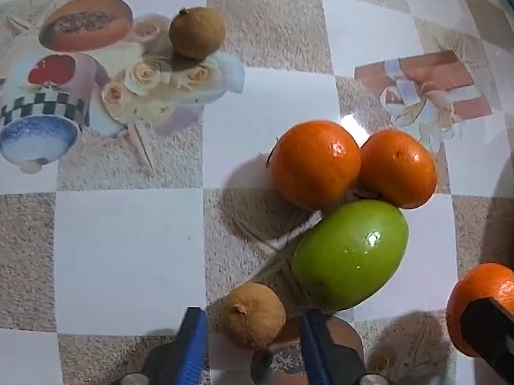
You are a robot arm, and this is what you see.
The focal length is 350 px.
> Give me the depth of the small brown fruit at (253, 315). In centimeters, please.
It's roughly 12.1 cm from the lens.
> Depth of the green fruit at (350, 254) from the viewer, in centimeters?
I'd estimate 11.9 cm.
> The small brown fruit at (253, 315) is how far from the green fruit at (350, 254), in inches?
It comes to 1.6 in.
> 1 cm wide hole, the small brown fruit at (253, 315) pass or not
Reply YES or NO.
NO.
